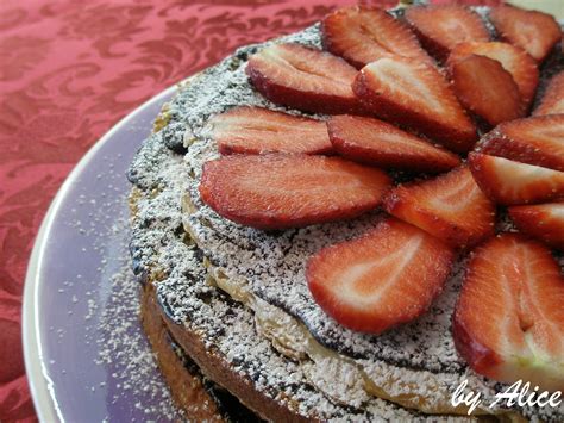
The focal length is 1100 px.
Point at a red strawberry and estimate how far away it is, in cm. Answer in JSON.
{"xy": [290, 188], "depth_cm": 24.9}
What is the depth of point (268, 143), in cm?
26.9
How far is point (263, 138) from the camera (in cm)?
27.1
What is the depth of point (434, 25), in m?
0.32
